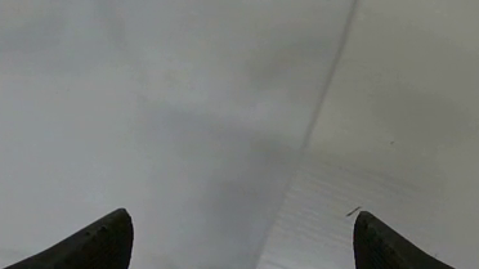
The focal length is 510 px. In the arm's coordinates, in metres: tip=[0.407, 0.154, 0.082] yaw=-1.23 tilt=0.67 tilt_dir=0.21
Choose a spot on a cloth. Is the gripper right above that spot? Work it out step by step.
Cloth: pixel (70, 8)
Where the gripper would land: (232, 170)
Error right in the image ≈ -0.062 m
Error up in the image ≈ 0.065 m
Image right, in the arm's axes = (cos(yaw), sin(yaw)) = (cos(-1.23), sin(-1.23)) = (0.334, -0.942)
Image up, in the arm's axes = (-sin(yaw), cos(yaw)) = (0.942, 0.334)
Move = error right * image right + error up * image up = -0.062 * (0.334, -0.942) + 0.065 * (0.942, 0.334) = (0.041, 0.080) m
Goal = tip + move = (0.407, 0.154) + (0.041, 0.080) = (0.448, 0.234) m
Length of the move = sqrt(0.041^2 + 0.080^2) = 0.090 m
Lined up (within 0.02 m)? 0.090 >= 0.02, so no
